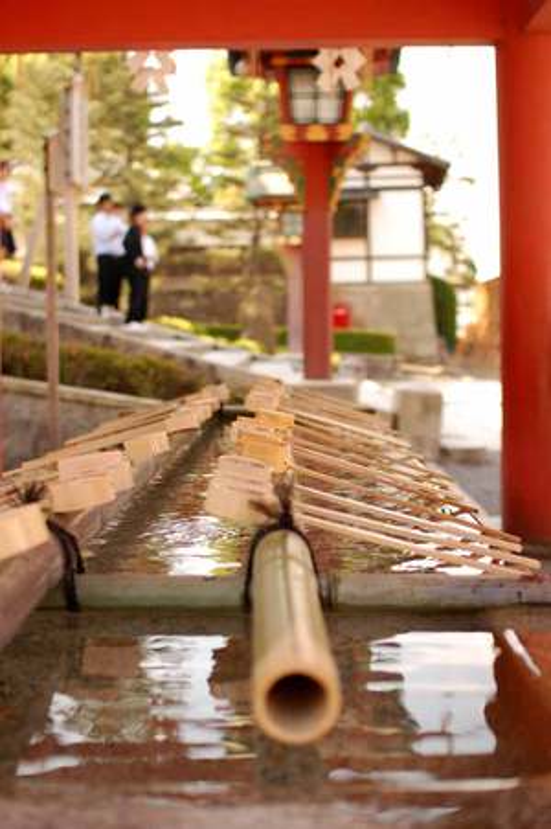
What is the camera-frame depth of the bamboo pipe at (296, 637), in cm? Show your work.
Opposite edges: (293, 530), (297, 745)
True span across the view ~ 28.0 cm
Span in pixels = sqrt((297 - 293)**2 + (745 - 530)**2) = 215 px
Focal length ~ 1290 px
Distance = focal length * true span / span in pixels = 1290 * 28.0 / 215 = 168.0 cm
